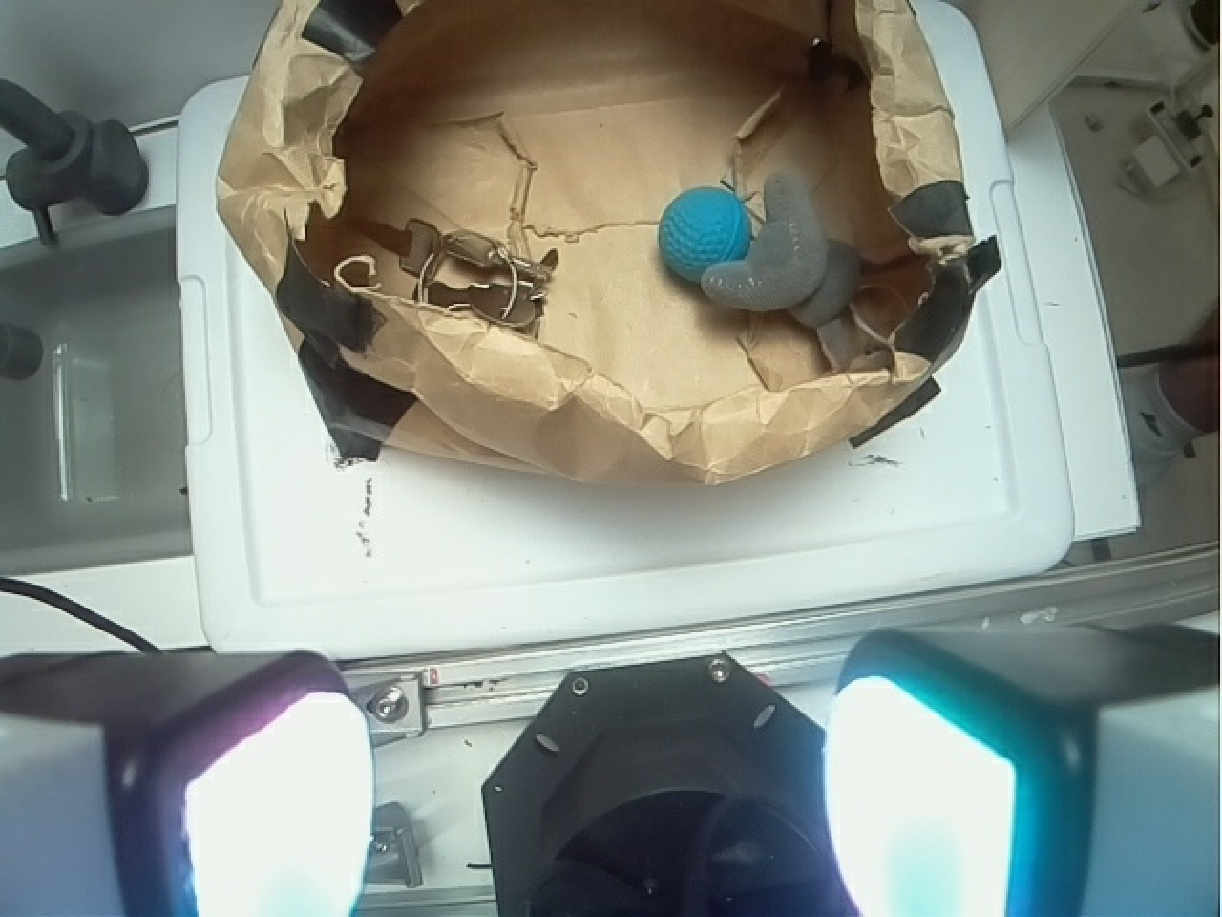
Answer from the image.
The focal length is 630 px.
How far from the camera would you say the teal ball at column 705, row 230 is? 26.9 centimetres
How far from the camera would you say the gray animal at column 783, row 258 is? 25.7 centimetres
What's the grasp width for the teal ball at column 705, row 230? 4.2 centimetres
